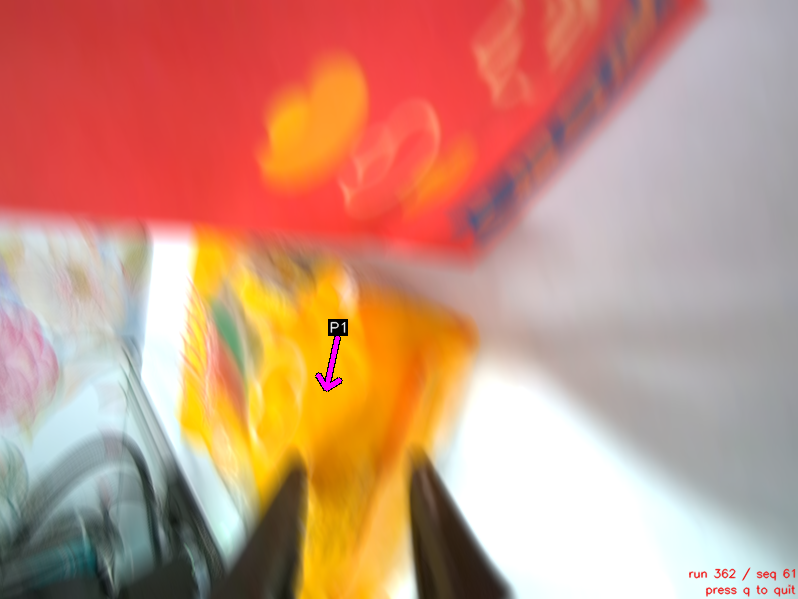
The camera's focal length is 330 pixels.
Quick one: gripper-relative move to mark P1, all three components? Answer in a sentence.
The three-part move needed to put the fingertips on mark P1 is 0.007 m to the left, 0.011 m up and 0.020 m forward.
